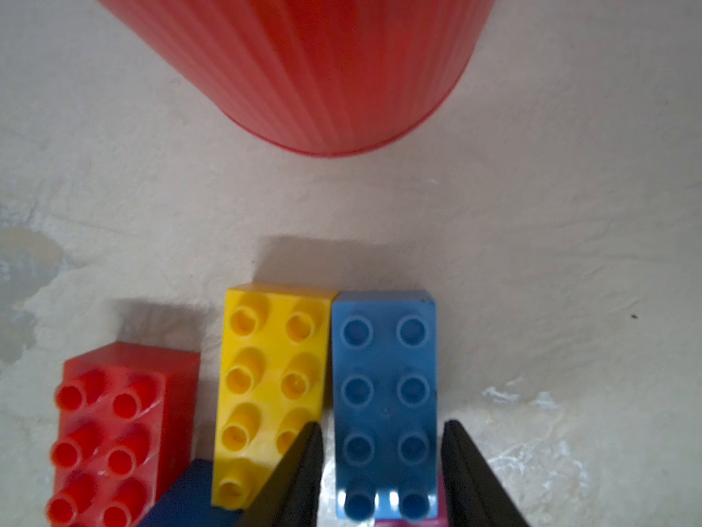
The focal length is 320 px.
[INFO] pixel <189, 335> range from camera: 0.125 meters
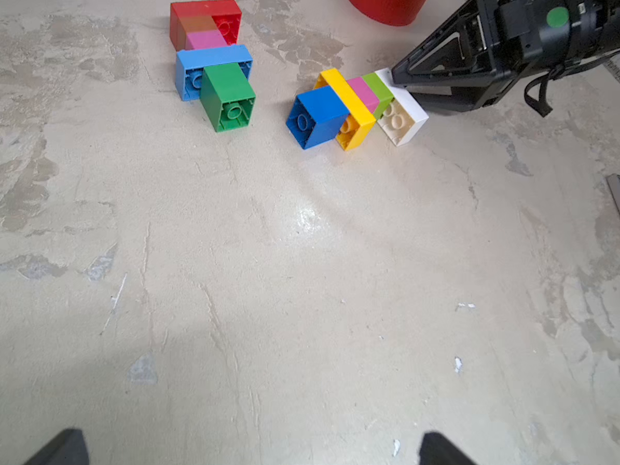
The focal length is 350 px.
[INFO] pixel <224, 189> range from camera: 0.269 meters
